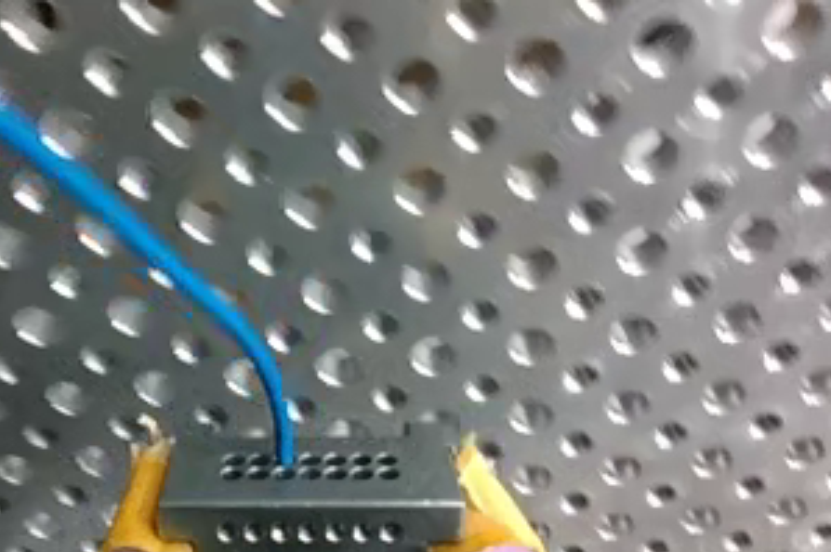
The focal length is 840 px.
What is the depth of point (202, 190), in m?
0.15
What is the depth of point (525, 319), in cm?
17.1
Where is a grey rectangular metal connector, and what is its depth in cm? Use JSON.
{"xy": [363, 503], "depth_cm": 11.2}
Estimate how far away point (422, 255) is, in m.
0.16
